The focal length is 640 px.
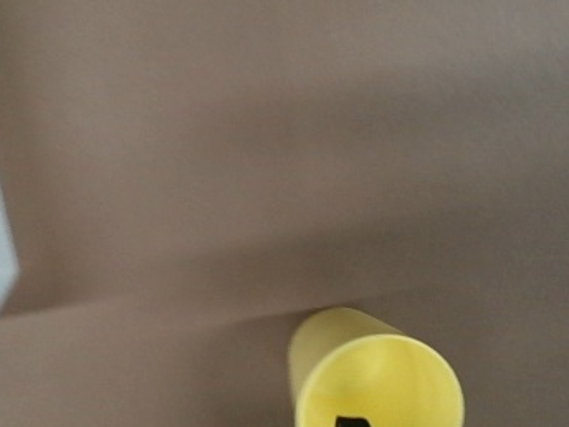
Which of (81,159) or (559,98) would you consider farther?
(559,98)

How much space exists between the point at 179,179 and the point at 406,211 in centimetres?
12.7

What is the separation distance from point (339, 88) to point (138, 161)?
0.116 meters

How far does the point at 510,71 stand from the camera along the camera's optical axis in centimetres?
36.8

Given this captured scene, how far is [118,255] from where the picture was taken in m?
0.348

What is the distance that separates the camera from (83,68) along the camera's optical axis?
1.088ft

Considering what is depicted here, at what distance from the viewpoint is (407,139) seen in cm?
36.5

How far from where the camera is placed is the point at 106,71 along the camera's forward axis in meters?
0.334

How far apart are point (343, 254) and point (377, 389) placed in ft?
0.252

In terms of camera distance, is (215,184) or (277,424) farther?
(277,424)

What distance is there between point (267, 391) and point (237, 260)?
0.079 meters

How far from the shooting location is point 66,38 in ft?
1.076

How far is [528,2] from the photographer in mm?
365

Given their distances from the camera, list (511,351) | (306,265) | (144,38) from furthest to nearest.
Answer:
(511,351) → (306,265) → (144,38)

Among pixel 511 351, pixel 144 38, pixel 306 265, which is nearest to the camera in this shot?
pixel 144 38

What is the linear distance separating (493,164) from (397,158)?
0.178 feet

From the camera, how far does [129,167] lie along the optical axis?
343 millimetres

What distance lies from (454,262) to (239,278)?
0.401 feet

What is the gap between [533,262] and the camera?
0.386 m

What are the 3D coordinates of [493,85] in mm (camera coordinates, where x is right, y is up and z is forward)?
(113, 70, 368)

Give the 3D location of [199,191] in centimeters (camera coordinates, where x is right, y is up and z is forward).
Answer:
(-4.7, 1.2, 35.0)

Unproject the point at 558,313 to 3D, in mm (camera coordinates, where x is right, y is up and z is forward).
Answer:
(156, -58, 392)
